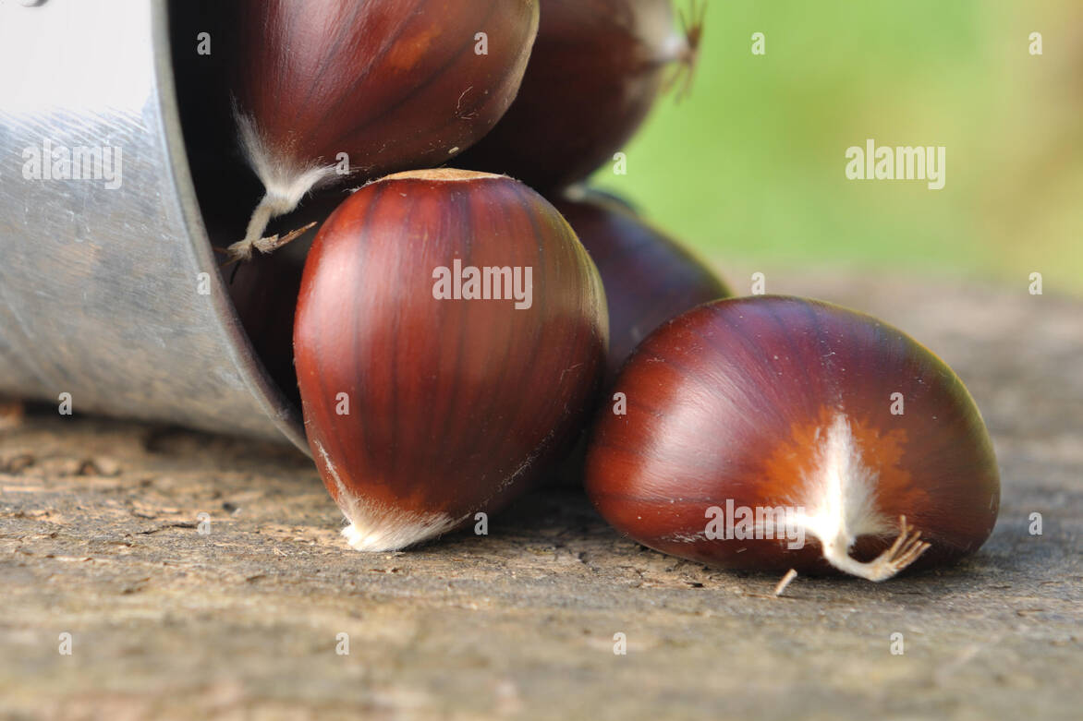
the chestnut at 794,444 size along longest axis ... 3.1 centimeters
the chestnut at 794,444 z distance from camera ... 14.0 centimeters
the glossy brown chestnut at 348,14 depth (from camera) ... 14.7 centimeters
distance the glossy brown chestnut at 348,14 to the chestnut at 794,444 ... 4.9 centimeters
